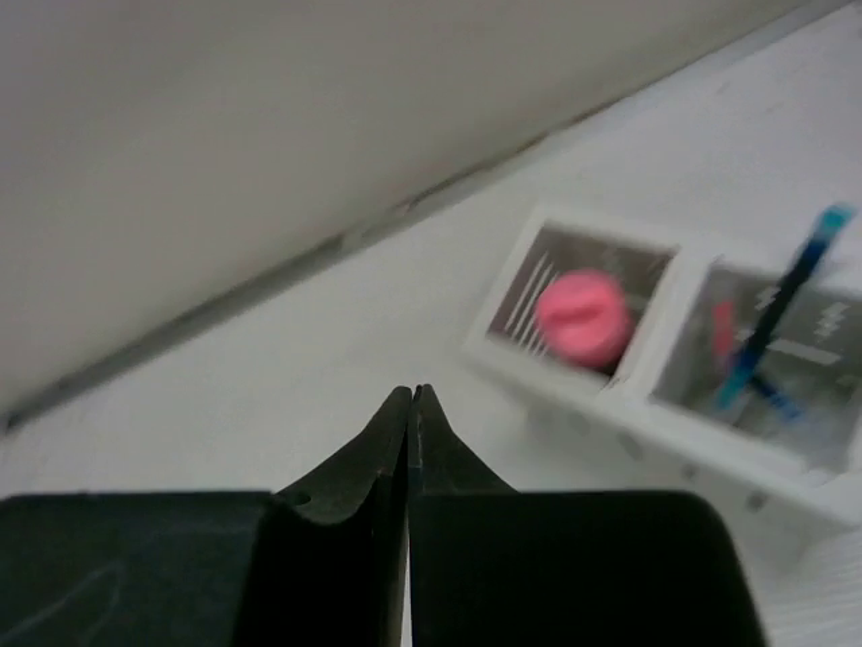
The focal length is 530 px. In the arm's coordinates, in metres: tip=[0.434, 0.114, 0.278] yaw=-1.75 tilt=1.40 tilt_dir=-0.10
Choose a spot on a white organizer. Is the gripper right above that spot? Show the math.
White organizer: pixel (639, 417)
Where the gripper would land: (607, 523)
Gap right in the picture ~ 0.045 m
Gap up in the picture ~ 0.024 m
Picture right, in the arm's axes = (cos(yaw), sin(yaw)) = (cos(-1.75), sin(-1.75)) = (-0.178, -0.984)
Picture up, in the arm's axes = (-sin(yaw), cos(yaw)) = (0.984, -0.178)
Move = gap right * picture right + gap up * picture up = 0.045 * (-0.178, -0.984) + 0.024 * (0.984, -0.178) = (0.016, -0.049) m
Goal = tip + move = (0.434, 0.114) + (0.016, -0.049) = (0.450, 0.065) m
Length of the move = sqrt(0.016**2 + (-0.049)**2) = 0.052 m
Lined up (within 0.02 m)? 0.052 >= 0.02, so no
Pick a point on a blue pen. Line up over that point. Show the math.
Blue pen: pixel (837, 216)
Where the gripper would land: (607, 523)
Gap right in the picture ~ 0.135 m
Gap up in the picture ~ 0.078 m
Picture right, in the arm's axes = (cos(yaw), sin(yaw)) = (cos(-1.75), sin(-1.75)) = (-0.178, -0.984)
Picture up, in the arm's axes = (-sin(yaw), cos(yaw)) = (0.984, -0.178)
Move = gap right * picture right + gap up * picture up = 0.135 * (-0.178, -0.984) + 0.078 * (0.984, -0.178) = (0.053, -0.147) m
Goal = tip + move = (0.434, 0.114) + (0.053, -0.147) = (0.487, -0.033) m
Length of the move = sqrt(0.053**2 + (-0.147)**2) = 0.156 m
Already lined up (within 0.02 m)? 0.156 >= 0.02, so no
